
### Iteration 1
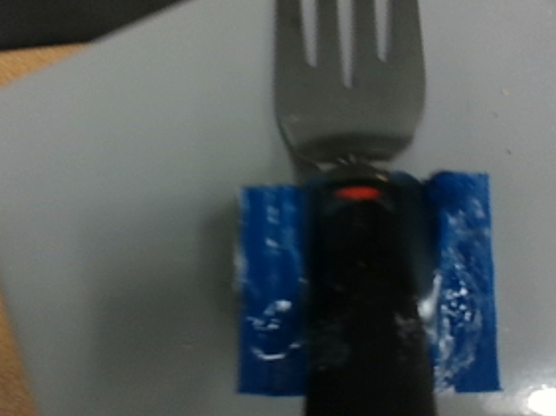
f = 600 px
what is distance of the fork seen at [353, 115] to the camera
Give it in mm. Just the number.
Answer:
169
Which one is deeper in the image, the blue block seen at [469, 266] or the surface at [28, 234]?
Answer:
surface at [28, 234]

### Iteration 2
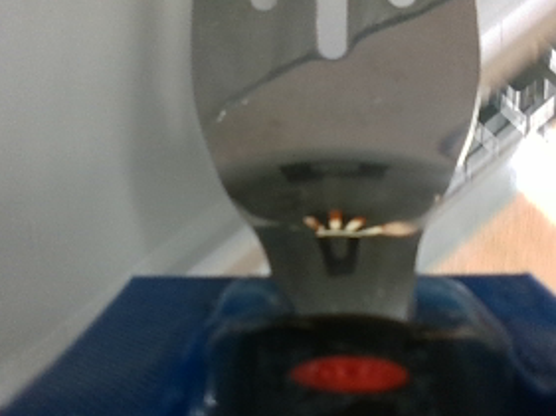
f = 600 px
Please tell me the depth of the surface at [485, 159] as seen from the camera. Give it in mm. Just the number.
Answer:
328
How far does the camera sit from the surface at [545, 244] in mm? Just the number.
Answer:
401
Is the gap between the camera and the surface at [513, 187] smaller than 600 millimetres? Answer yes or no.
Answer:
yes
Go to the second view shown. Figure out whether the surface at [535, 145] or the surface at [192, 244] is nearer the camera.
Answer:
surface at [192, 244]
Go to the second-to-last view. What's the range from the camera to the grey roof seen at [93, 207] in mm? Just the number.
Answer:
173
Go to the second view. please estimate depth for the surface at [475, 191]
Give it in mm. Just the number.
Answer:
334
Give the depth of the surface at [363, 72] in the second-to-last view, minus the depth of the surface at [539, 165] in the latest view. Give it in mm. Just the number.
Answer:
-173
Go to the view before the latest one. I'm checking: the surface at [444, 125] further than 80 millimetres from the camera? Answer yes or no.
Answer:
yes
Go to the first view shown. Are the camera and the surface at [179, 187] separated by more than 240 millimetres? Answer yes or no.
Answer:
no
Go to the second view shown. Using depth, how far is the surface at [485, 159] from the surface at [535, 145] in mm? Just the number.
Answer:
33
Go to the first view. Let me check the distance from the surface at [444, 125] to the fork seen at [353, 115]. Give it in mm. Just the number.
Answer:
26
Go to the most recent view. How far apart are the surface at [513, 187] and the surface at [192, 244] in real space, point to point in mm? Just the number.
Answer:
255
